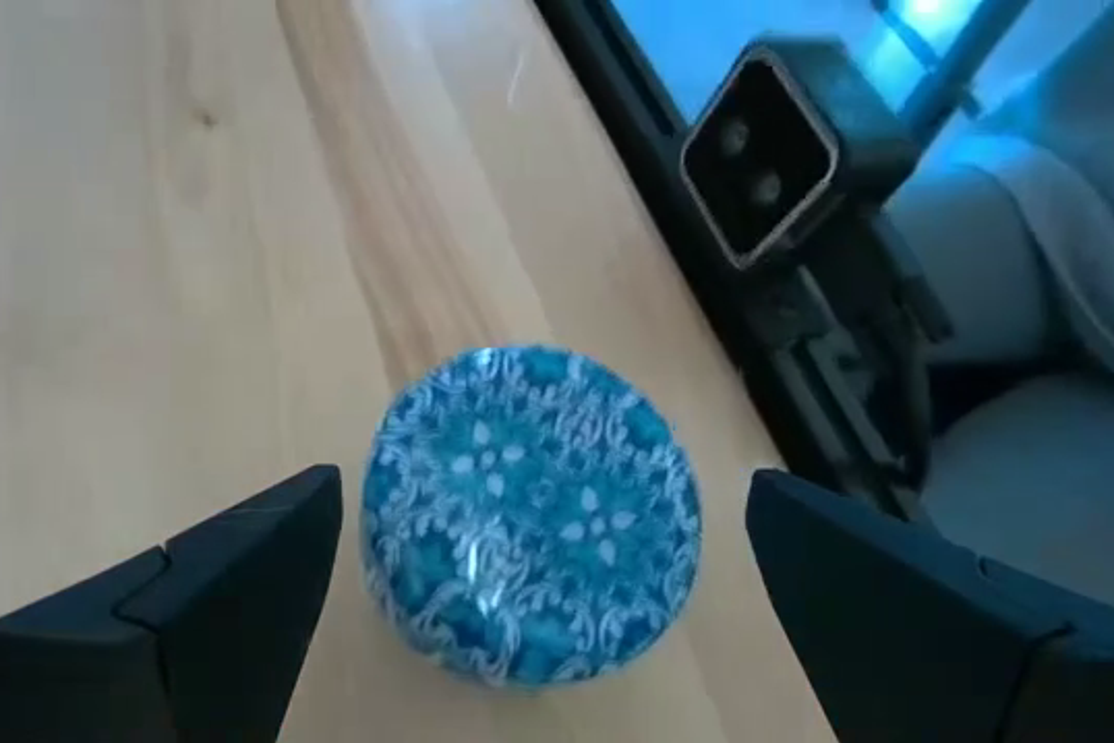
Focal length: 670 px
width of the blue patterned round tin located at 533,508 - 2.3 in
the blue patterned round tin located at 533,508 z distance from camera - 4.4 in
